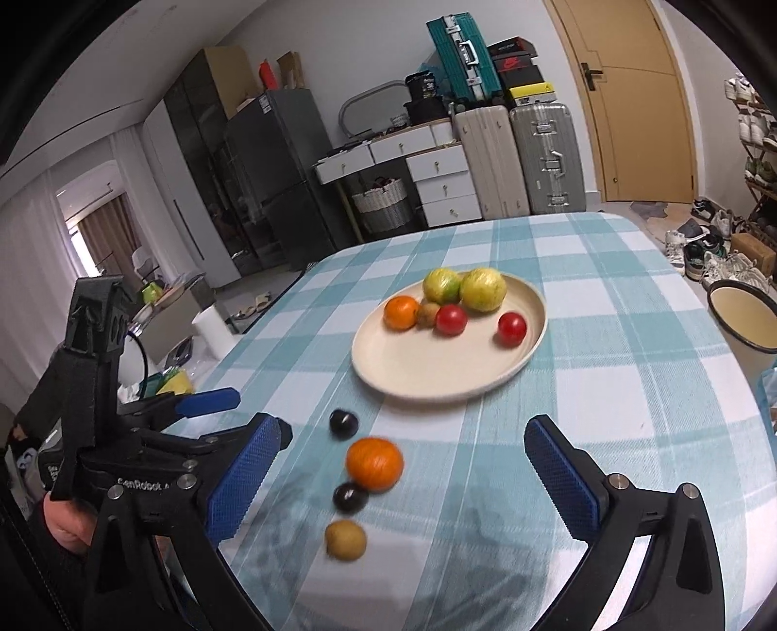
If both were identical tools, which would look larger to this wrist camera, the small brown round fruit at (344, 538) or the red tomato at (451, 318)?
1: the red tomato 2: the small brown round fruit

2

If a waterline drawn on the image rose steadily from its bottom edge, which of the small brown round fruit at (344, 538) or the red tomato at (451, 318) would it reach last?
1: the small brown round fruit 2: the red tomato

2

